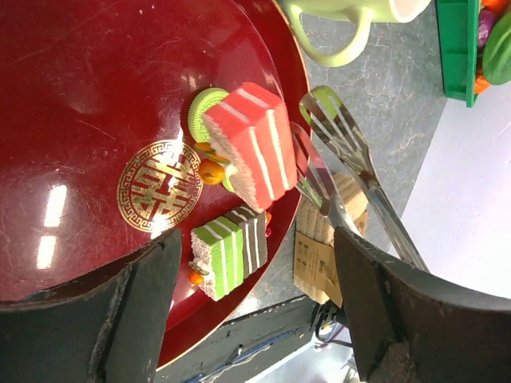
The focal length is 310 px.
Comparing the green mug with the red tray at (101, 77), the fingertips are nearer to the red tray.
